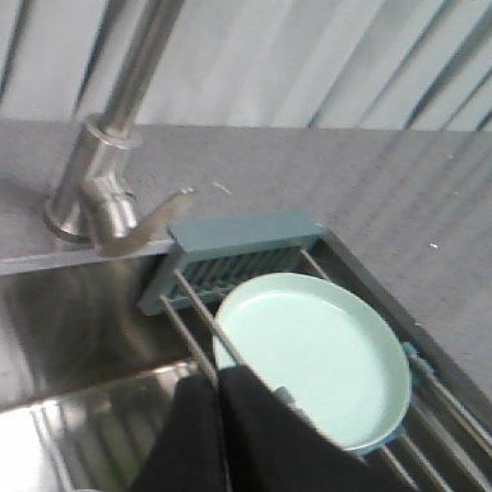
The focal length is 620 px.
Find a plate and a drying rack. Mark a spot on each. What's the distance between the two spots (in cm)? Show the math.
Plate: pixel (303, 332), depth ≈ 59.3 cm
Drying rack: pixel (453, 449), depth ≈ 55.0 cm
Difference in the image plane ≈ 15.4 cm
Depth difference = 59.3 - 55.0 = 4.3 cm
Distance = sqrt(difference in the image plane^2 + depth difference^2) = sqrt(15.4^2 + 4.3^2) = 16.0 cm
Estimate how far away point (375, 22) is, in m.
0.775
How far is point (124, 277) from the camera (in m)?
0.532
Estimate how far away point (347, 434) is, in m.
0.530
